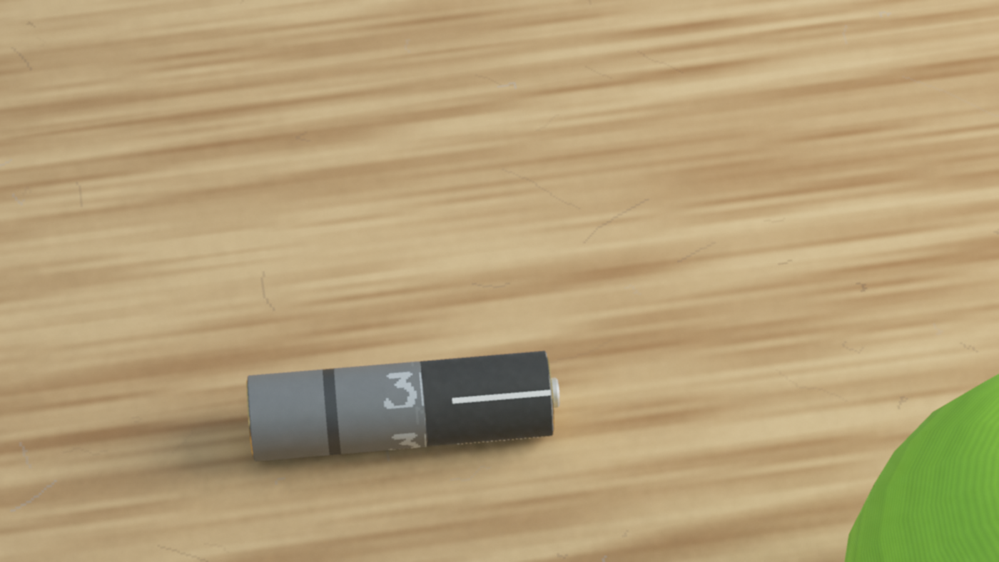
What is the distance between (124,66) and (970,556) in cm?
21.8

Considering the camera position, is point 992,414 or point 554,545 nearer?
point 992,414

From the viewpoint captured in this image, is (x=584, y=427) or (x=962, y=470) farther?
(x=584, y=427)

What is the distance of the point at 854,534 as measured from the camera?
0.455 meters

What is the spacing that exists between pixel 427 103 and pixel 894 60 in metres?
0.086

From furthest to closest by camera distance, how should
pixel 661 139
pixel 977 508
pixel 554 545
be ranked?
pixel 661 139 → pixel 554 545 → pixel 977 508

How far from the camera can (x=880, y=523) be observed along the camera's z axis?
1.459 feet

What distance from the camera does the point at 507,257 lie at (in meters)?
0.549

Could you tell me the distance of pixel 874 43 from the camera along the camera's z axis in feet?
1.905

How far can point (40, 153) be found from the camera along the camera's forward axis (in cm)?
56.7

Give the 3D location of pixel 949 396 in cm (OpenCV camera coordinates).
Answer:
(7.6, 1.9, 52.8)

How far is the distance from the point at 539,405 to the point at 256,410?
0.152 feet

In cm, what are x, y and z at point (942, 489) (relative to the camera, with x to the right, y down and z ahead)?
(6.2, 2.9, 43.6)

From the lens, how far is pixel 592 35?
1.914ft

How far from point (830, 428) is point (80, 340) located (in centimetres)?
12.9

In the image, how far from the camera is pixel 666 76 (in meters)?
0.576

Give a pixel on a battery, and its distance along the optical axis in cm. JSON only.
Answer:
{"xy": [401, 405], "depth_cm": 51.2}

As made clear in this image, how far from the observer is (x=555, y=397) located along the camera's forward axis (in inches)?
20.40
